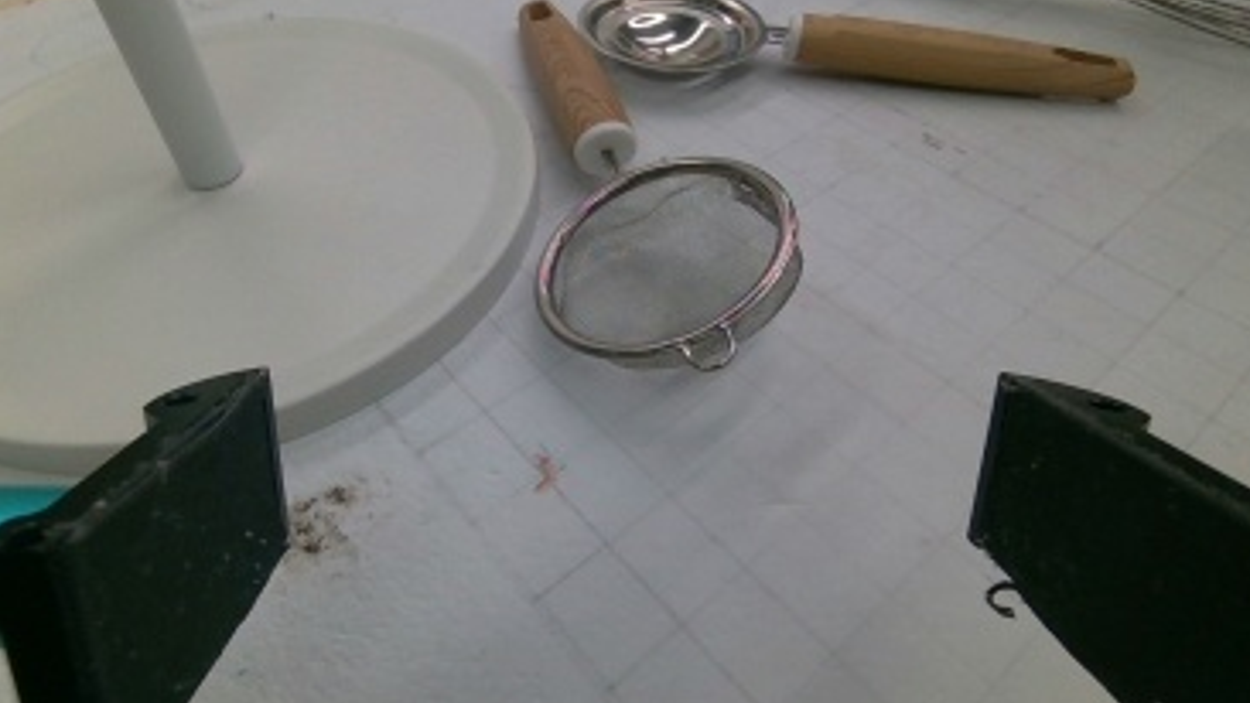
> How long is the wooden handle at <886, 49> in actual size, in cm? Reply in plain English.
Physically, the wooden handle at <886, 49> is about 12.2 cm in length.
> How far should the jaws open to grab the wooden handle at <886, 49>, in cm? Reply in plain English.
The width of the wooden handle at <886, 49> is 1.9 cm.
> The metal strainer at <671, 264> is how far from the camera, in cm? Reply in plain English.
From the viewpoint of this photo, the metal strainer at <671, 264> is 22.2 cm away.
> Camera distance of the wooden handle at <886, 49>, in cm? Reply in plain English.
The camera's distance to the wooden handle at <886, 49> comes out to 27.2 cm.
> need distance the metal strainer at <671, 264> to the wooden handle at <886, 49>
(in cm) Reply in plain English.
The metal strainer at <671, 264> and the wooden handle at <886, 49> are 13.3 cm apart.
